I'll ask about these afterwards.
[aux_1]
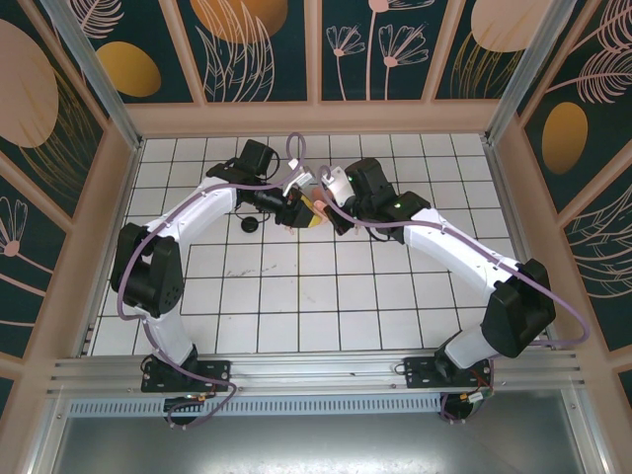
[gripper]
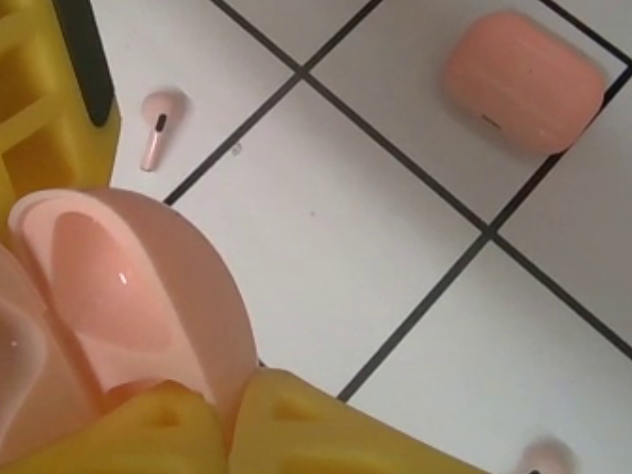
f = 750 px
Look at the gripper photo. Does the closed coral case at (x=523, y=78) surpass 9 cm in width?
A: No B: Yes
A
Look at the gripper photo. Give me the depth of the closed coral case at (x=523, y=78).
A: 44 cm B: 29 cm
B
